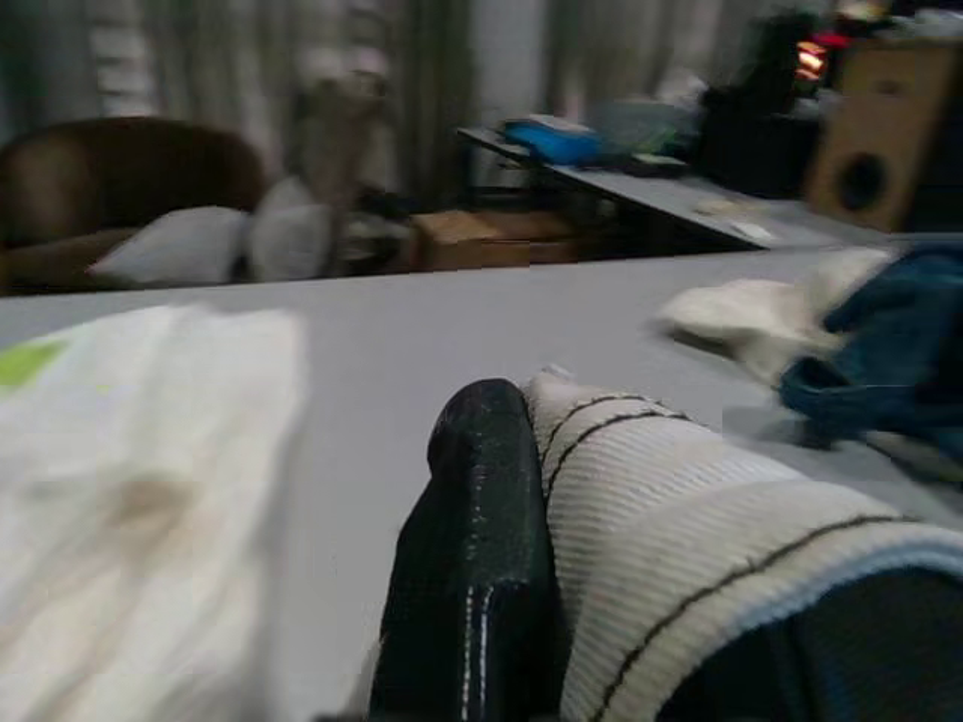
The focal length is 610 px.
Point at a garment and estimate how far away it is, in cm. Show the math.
Position in the image: (694, 542)
Edge pixels: (554, 551), (900, 514)
Apparent span = sqrt((900 - 554)^2 + (551 - 514)^2) = 348 px
Real span: about 3.9 cm
Depth = focal length * real span / apparent span = 610 * 3.9 / 348 = 6.8 cm
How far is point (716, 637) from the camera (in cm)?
6.0
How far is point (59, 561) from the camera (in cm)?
26.6
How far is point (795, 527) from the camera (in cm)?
6.6
